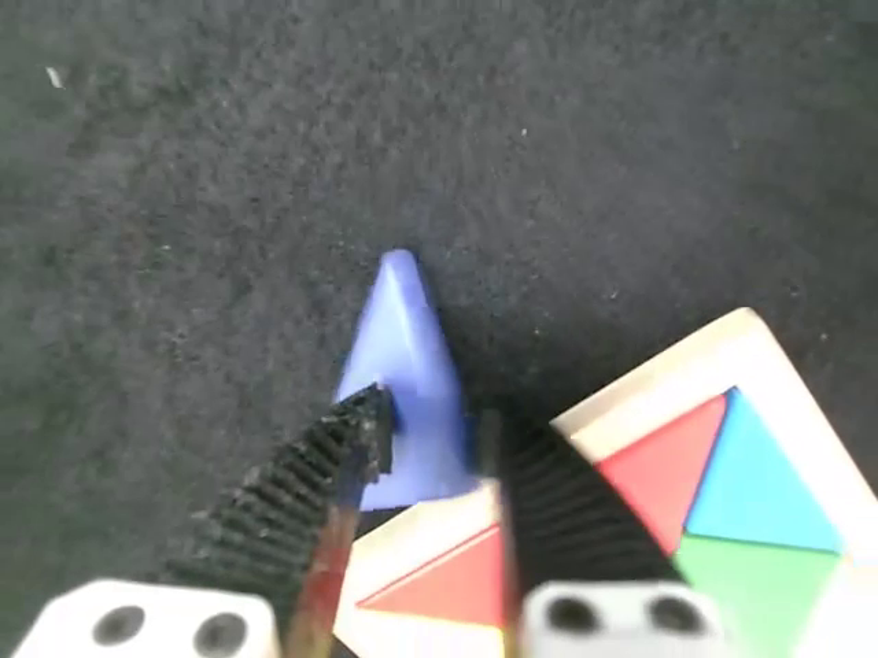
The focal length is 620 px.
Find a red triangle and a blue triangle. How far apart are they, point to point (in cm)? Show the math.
Red triangle: at (656, 472), depth ≈ 13.1 cm
Blue triangle: at (401, 352), depth ≈ 12.3 cm
Difference across the image ≈ 5.9 cm
Depth difference = 13.1 - 12.3 = 0.8 cm
Distance = √(difference across the image² + depth difference²) = √(5.9² + 0.8²) = 6.0 cm
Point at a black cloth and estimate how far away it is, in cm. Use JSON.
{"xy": [605, 174], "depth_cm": 11.3}
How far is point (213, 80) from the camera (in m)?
0.109
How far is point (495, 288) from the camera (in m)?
0.123
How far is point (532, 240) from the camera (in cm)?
11.9
